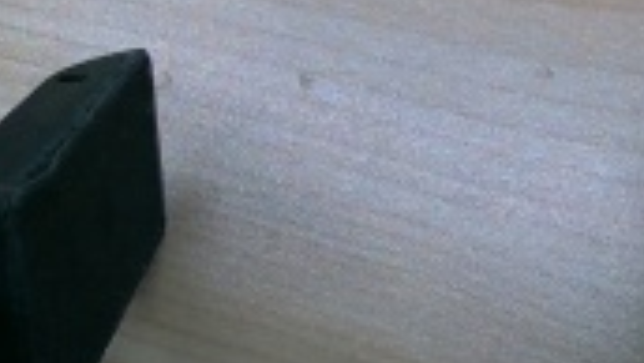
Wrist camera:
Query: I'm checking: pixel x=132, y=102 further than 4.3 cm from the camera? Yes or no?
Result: yes
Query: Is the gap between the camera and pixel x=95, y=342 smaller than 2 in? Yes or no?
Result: no
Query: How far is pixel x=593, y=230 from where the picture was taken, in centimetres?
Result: about 10 cm
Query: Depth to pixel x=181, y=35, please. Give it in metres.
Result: about 0.12 m
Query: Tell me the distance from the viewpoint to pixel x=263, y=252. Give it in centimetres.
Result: about 10 cm
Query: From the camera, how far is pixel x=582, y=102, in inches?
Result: about 4 in
